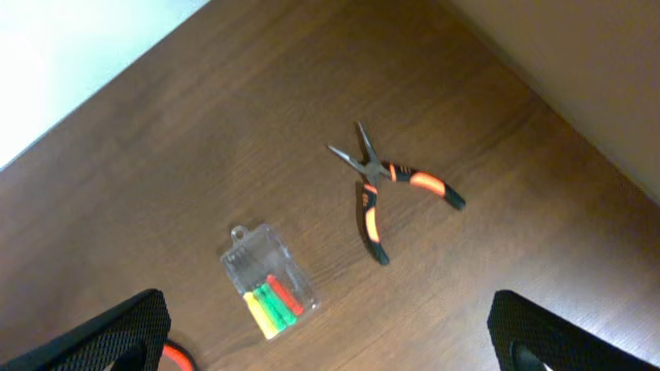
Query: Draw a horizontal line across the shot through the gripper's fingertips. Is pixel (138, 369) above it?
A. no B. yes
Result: A.
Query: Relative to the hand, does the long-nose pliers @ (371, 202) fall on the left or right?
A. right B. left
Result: A.
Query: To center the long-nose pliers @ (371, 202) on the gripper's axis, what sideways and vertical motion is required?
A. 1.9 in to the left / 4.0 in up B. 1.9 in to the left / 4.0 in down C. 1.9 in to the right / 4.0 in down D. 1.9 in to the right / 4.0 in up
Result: C.
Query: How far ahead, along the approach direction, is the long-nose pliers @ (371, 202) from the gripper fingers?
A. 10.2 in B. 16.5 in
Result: A.
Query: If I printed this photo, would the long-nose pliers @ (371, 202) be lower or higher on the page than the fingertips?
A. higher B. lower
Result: A.
